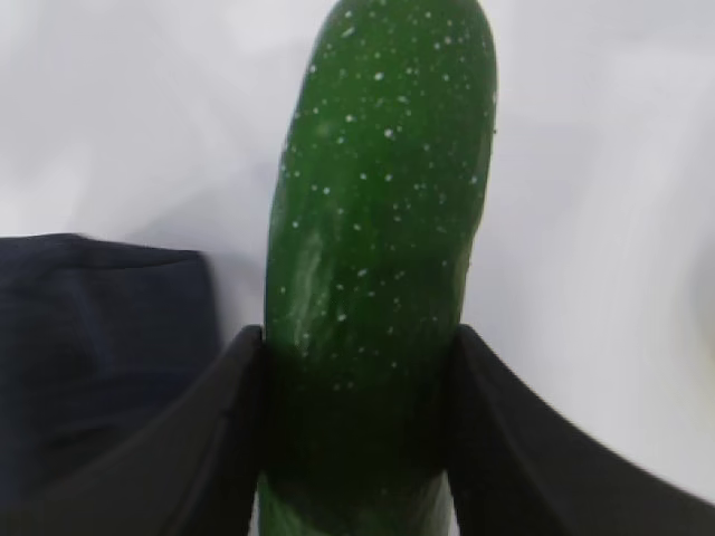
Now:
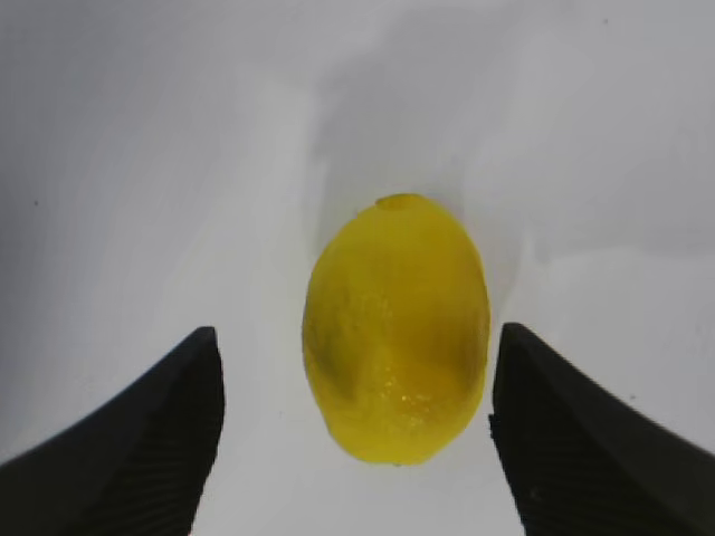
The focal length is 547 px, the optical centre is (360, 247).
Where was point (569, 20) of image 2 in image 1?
out of view
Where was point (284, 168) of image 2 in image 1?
[669, 290]
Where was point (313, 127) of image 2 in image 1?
[684, 264]
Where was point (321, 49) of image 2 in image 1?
[682, 218]
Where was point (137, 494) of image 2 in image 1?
on the gripper
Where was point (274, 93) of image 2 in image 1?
[654, 247]
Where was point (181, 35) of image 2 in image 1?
[590, 222]
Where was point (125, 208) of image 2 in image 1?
[569, 324]
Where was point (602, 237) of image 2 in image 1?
out of view
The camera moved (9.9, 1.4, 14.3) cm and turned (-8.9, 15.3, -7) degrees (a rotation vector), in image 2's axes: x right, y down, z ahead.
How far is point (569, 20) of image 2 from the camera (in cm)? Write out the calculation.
Match in image 1: out of view, so can't triangulate
Estimated depth ~ 16.3 cm
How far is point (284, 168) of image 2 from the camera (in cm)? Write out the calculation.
Match in image 1: (669, 290)
Lens distortion: small
Corrected for the turn = (669, 290) rotated by (8.9, -15.3, 7) degrees = (496, 230)
Parallax in x = 496 - 284 = 212 px
Pixels from centre = 496 - 360 = 136 px
Depth = (focal length * move right - pixels from centre * move ahead) / parallax = (547 * 9.9 - 136 * 14.3) / 212 = (5415.3 - 1944.8) / 212 = 3470.5 / 212 = 16.4 cm
